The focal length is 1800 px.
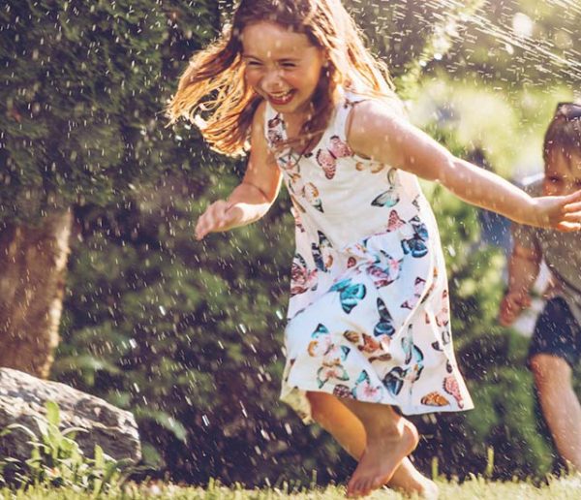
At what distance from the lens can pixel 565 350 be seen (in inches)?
294

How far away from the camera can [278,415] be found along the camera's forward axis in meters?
7.58

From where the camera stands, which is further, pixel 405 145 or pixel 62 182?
pixel 62 182

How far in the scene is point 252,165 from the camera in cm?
586

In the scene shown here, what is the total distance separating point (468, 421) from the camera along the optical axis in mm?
7923

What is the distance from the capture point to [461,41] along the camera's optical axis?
8.41 meters

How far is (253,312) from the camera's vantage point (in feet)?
24.6

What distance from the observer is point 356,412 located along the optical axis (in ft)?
16.9

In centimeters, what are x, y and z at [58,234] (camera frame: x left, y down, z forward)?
(95, -6, 735)

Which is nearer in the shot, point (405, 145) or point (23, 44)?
point (405, 145)

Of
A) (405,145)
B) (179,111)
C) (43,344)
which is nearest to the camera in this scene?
(405,145)

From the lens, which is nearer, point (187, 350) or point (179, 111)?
point (179, 111)

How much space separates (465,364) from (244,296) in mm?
1123

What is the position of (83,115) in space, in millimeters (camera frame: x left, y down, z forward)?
(760, -493, 6603)

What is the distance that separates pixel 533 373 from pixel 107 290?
6.07 feet

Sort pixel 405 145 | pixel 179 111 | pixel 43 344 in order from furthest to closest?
1. pixel 43 344
2. pixel 179 111
3. pixel 405 145

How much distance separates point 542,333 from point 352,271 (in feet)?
7.66

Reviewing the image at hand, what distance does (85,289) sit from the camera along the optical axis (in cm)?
772

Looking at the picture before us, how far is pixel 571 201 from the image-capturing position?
4894mm

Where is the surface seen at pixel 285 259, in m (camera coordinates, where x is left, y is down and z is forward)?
(0.02, 0.04, 7.51)

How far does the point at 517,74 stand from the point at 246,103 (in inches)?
142

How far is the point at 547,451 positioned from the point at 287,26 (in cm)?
348

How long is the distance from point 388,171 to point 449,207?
103 inches
